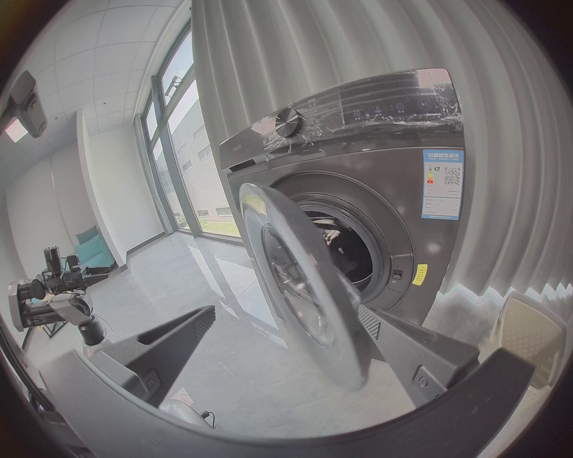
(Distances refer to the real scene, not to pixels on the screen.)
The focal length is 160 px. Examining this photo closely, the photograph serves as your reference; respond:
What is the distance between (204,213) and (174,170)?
86.6cm

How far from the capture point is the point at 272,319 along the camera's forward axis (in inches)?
30.16

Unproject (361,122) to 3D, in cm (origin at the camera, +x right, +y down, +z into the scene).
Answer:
(11.6, -16.4, 19.7)

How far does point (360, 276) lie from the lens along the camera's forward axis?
459 millimetres

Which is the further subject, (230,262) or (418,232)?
(230,262)

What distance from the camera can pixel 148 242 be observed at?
9.205ft

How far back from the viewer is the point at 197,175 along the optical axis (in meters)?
1.787

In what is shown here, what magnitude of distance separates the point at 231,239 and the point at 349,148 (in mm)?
1822

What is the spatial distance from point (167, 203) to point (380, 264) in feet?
12.886

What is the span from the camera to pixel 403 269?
26.8 cm

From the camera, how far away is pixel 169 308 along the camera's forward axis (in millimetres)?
941

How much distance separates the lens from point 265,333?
0.688 meters

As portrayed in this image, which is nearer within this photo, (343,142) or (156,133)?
(343,142)

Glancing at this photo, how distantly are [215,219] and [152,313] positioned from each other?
1.375m

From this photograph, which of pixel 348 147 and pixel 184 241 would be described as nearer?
pixel 348 147

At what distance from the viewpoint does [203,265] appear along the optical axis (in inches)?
58.04

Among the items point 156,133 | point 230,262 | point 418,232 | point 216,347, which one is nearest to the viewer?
point 418,232

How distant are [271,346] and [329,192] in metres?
0.713

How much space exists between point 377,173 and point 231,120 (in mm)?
981

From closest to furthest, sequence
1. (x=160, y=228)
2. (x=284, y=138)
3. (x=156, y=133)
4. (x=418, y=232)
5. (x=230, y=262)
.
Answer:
(x=418, y=232)
(x=284, y=138)
(x=230, y=262)
(x=156, y=133)
(x=160, y=228)

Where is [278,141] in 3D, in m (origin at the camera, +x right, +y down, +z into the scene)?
(-0.016, -0.184, 0.300)

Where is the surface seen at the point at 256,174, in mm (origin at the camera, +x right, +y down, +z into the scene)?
(-78, -142, 389)

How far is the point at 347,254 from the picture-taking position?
545mm
